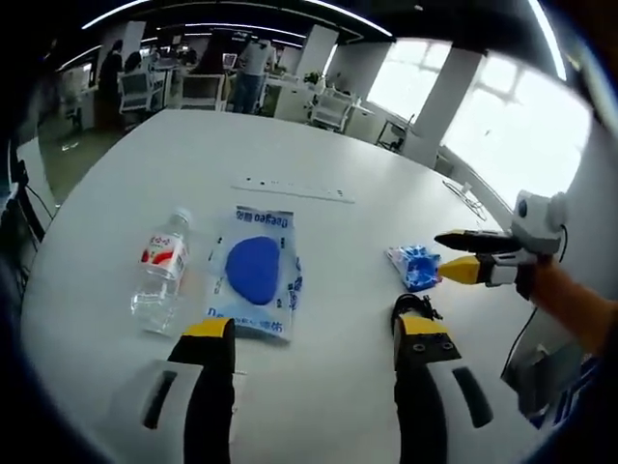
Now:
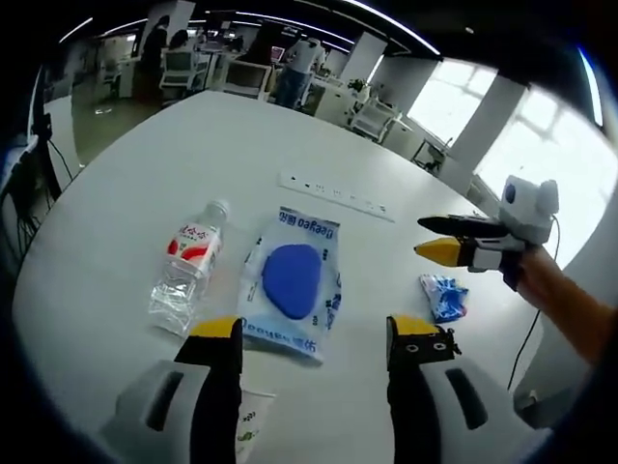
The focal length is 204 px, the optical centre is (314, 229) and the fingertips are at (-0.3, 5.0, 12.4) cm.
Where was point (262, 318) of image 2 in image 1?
[229, 307]
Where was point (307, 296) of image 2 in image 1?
[269, 282]
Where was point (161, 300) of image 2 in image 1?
[140, 303]
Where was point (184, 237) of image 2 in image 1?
[153, 246]
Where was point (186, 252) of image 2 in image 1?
[156, 258]
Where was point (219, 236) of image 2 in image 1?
[183, 241]
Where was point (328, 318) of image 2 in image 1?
[292, 299]
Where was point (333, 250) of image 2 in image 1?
[290, 238]
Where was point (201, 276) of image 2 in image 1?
[171, 278]
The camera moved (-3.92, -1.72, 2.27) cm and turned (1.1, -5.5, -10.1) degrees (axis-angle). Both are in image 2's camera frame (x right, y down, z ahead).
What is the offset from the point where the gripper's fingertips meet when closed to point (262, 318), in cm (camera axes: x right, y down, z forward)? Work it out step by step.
In image 1: (229, 307)
Lens distortion: too large to triangulate
Estimated depth ≈ 20.3 cm
Right of the camera ≈ -5.7 cm
Down from the camera ≈ 9.7 cm
Offset = (right, down, depth) - fingertips = (-5.7, 9.7, 20.3) - (-0.3, 5.0, 12.4) = (-5.4, 4.7, 7.9) cm
Between the fingers? no
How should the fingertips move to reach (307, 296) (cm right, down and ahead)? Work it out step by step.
In image 1: (269, 282)
Lens distortion: too large to triangulate
Estimated depth ≈ 24.6 cm
Right of the camera ≈ -0.9 cm
Down from the camera ≈ 8.4 cm
Offset = (right, down, depth) - fingertips = (-0.9, 8.4, 24.6) - (-0.3, 5.0, 12.4) = (-0.6, 3.4, 12.2) cm
Between the fingers? no
